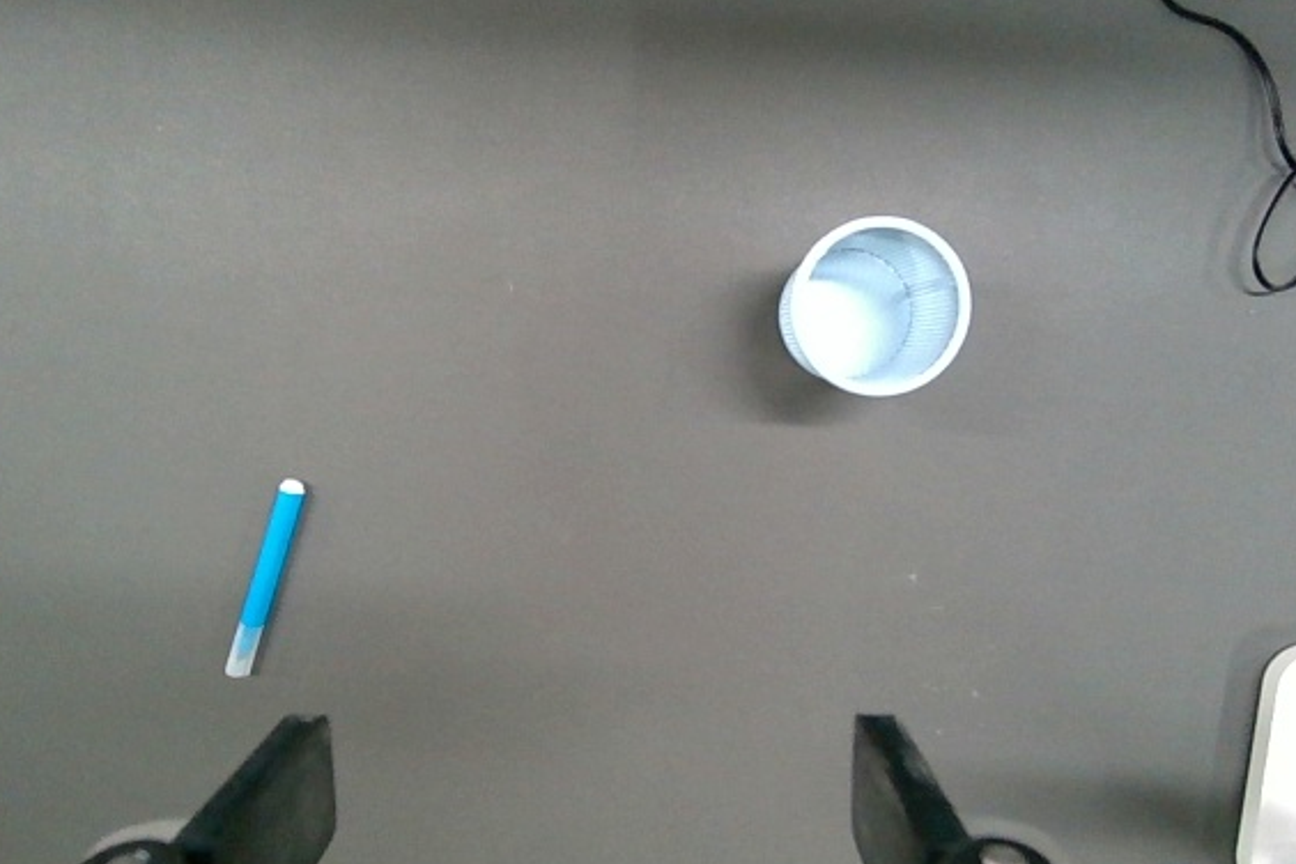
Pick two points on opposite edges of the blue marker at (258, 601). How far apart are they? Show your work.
Physical size: about 13.6 cm
Edge pixels: (236, 676), (295, 480)
Apparent size = sqrt((295 - 236)^2 + (676 - 480)^2) = 205 px
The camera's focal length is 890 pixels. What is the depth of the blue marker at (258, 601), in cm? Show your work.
Depth = focal length * physical size / apparent size = 890 * 13.6 / 205 = 59.0 cm
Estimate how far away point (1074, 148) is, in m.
0.531
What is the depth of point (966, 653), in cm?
55.8
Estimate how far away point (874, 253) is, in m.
0.511
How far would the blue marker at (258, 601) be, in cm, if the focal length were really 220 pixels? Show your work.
Depth = focal length * physical size / apparent size = 220 * 13.6 / 205 = 14.6 cm
